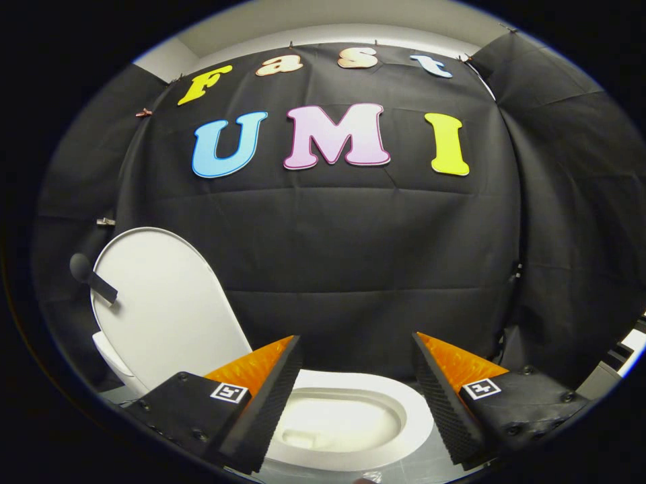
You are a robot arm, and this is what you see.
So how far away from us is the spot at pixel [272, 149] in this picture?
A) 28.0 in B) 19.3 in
A

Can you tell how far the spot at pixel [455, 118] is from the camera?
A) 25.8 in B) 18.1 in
A

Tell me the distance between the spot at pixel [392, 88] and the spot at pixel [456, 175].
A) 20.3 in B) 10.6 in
A

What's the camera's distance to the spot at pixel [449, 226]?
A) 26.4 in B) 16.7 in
A

